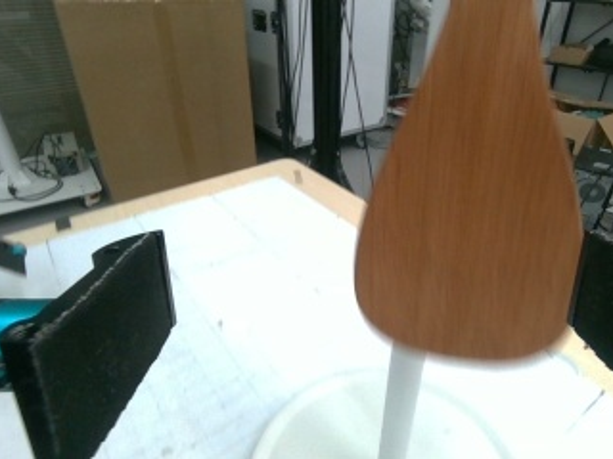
[request] How far from the camera would you say the surface at [246, 73] is?
A: 3.37 meters B: 2.02 meters
[reply] B
[request] is the surface at [223, 83] more distant from the lens than the surface at [554, 73]
A: Yes B: No
[reply] B
[request] Please report the distance between the lens and the surface at [261, 104].
A: 5.10 meters B: 2.47 meters
[reply] B
